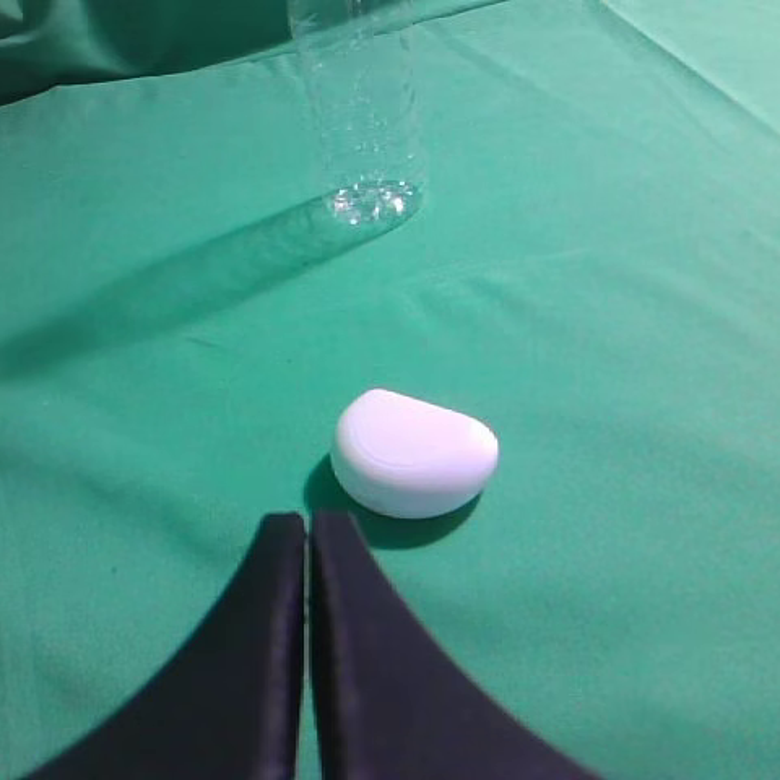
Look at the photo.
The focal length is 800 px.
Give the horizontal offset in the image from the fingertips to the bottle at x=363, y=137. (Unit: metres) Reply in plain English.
Measured left/right from the fingertips, the bottle at x=363, y=137 sits 0.030 metres to the right.

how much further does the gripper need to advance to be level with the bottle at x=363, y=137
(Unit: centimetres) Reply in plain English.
The approach depth from the fingertips to the bottle at x=363, y=137 is about 31.8 centimetres.

